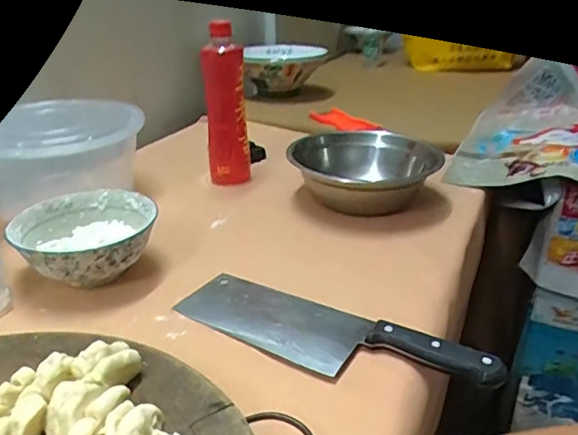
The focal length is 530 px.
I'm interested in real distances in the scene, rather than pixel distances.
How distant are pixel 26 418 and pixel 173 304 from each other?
0.211m

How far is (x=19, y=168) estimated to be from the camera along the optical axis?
66.8 cm

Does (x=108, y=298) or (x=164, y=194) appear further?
(x=164, y=194)

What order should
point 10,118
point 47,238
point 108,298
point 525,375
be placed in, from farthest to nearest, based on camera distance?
point 525,375
point 10,118
point 47,238
point 108,298

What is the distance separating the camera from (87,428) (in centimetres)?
30.1

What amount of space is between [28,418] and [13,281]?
10.92 inches

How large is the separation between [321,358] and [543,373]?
62.7 cm

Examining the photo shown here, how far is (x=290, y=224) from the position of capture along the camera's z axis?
0.678m

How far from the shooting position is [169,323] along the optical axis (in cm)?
49.3

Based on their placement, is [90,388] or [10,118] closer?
[90,388]

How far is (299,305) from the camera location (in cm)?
50.5

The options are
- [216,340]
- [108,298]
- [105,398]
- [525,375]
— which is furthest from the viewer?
[525,375]

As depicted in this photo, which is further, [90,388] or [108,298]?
[108,298]

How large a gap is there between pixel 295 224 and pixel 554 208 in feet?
1.367

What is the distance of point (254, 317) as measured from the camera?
49.1 cm

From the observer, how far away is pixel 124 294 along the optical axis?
1.734 feet

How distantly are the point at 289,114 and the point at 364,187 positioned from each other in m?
0.480

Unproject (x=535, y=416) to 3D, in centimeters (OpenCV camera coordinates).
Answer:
(42.4, 34.2, 90.5)

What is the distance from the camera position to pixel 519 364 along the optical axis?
0.902 metres

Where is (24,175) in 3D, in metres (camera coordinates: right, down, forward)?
(-0.340, -0.054, 0.675)

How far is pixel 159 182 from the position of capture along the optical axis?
2.475 ft

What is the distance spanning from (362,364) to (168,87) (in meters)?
0.769

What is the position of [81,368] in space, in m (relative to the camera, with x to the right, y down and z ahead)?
(-0.135, 0.098, 0.342)
